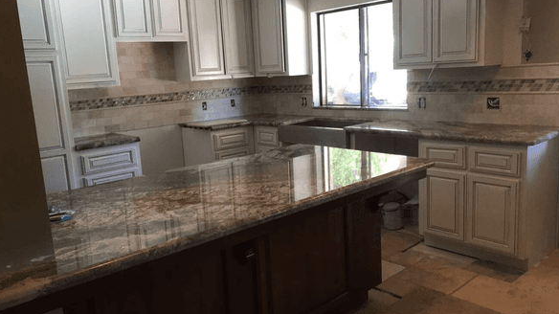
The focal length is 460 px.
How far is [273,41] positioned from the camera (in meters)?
5.04

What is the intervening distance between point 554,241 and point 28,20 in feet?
14.0

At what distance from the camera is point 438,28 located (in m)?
3.58

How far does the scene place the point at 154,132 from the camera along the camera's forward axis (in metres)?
4.99

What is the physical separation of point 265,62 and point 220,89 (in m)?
0.69

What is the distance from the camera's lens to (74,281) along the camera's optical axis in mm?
1263

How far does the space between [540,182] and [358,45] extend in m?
2.22

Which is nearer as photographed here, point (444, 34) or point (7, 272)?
point (7, 272)

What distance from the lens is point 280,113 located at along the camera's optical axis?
5.67 m

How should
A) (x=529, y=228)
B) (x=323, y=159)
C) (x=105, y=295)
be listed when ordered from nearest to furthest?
(x=105, y=295) < (x=323, y=159) < (x=529, y=228)

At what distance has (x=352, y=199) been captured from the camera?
2.12m

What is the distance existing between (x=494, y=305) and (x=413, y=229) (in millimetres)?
1373

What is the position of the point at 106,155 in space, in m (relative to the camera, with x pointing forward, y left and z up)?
(4.06, 1.53, 0.01)

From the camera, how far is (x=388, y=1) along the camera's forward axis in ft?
14.2

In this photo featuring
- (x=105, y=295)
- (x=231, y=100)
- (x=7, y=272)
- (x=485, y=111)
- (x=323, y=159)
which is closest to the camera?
(x=7, y=272)

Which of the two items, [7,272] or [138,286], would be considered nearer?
[7,272]

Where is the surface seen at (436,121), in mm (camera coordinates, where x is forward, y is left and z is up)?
(4130, -1400, 321)

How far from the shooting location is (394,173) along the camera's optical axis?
2.25m

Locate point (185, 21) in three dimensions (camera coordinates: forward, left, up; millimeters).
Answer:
(4684, 960, 1380)

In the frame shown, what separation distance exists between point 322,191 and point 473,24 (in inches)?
86.8

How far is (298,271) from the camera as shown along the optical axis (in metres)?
2.24

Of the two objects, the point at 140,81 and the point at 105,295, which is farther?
the point at 140,81

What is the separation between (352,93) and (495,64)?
1625mm
